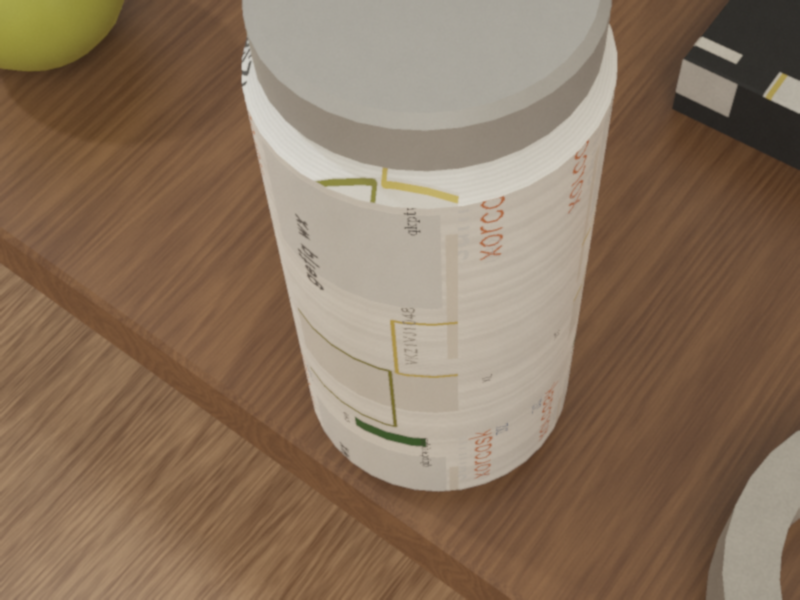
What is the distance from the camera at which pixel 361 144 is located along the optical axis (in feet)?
0.69

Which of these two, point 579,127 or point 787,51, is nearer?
point 579,127

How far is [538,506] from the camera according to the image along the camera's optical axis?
0.33m

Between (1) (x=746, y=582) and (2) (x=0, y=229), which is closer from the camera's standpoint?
(1) (x=746, y=582)

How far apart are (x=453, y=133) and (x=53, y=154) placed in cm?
22.9

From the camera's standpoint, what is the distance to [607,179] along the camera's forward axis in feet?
1.26

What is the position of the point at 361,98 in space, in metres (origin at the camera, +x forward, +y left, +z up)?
(0.204, 0.006, 0.033)

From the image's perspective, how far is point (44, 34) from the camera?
1.242 ft

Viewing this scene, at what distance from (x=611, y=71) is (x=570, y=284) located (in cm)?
5.4

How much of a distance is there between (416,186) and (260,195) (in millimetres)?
176

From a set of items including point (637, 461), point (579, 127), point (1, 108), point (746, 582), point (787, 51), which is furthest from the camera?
point (1, 108)

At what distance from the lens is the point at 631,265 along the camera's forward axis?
36.6 cm

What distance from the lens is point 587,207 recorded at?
247 millimetres

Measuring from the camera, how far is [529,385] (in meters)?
0.29

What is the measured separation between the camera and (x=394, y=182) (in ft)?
0.71

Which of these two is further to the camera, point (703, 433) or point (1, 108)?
point (1, 108)

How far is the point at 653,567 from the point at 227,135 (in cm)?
19.1

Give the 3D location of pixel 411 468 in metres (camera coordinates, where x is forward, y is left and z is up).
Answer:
(0.313, -0.003, -0.043)

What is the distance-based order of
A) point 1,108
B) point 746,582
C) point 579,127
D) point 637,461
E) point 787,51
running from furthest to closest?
point 1,108, point 787,51, point 637,461, point 746,582, point 579,127

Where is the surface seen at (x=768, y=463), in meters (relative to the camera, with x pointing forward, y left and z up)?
(0.305, -0.091, -0.041)

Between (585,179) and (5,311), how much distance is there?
1.22 meters

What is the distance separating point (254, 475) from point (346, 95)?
1066mm

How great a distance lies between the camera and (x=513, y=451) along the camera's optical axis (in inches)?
12.45
